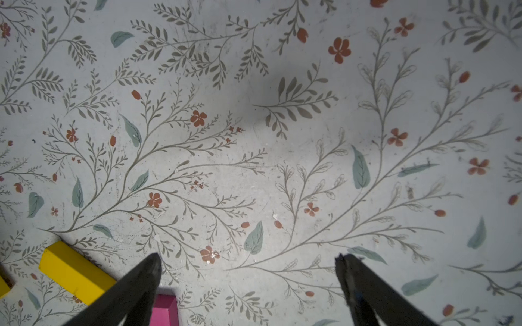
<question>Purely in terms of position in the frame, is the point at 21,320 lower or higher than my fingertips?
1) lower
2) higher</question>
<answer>1</answer>
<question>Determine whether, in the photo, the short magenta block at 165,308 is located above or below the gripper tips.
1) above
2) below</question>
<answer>2</answer>
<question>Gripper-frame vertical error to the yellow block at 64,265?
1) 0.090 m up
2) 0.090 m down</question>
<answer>2</answer>
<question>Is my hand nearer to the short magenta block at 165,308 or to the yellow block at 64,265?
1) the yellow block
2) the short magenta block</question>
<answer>2</answer>
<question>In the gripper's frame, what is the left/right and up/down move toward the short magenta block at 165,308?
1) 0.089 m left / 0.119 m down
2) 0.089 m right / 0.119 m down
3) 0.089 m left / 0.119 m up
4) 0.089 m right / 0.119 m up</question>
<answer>1</answer>
